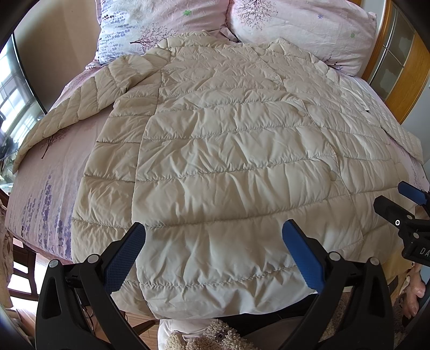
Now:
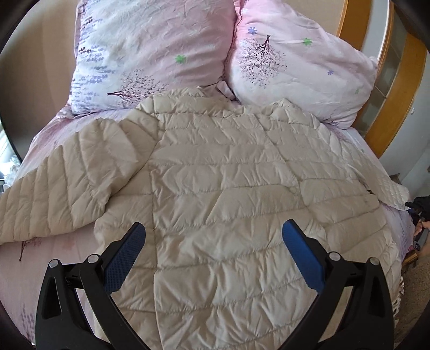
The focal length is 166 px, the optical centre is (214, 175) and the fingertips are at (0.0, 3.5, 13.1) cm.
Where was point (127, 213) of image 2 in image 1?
[140, 89]
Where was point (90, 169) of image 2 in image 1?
[117, 76]
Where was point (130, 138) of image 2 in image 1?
[149, 60]
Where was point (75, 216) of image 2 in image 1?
[100, 102]
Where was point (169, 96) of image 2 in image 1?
[179, 37]
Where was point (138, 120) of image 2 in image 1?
[155, 53]
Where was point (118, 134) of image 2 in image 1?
[140, 59]
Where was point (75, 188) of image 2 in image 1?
[104, 88]
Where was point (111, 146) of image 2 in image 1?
[134, 65]
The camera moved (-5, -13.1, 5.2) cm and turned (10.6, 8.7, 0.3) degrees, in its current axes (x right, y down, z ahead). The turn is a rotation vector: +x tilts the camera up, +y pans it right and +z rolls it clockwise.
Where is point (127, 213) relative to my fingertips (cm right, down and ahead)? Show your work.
In image 1: (140, 89)
Lens distortion: too large to triangulate
Estimated depth ≈ 16.2 cm
Right of the camera ≈ -9.6 cm
Down from the camera ≈ 4.2 cm
Offset = (right, down, depth) − fingertips = (-9.6, 4.2, 16.2) − (0.0, 3.5, 13.1) = (-9.6, 0.7, 3.1) cm
Is that point where the fingertips would close? no
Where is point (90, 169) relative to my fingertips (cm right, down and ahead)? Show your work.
In image 1: (117, 76)
Lens distortion: too large to triangulate
Estimated depth ≈ 17.8 cm
Right of the camera ≈ -16.7 cm
Down from the camera ≈ -0.8 cm
Offset = (right, down, depth) − fingertips = (-16.7, -0.8, 17.8) − (0.0, 3.5, 13.1) = (-16.7, -4.3, 4.7) cm
Is that point where the fingertips would close? no
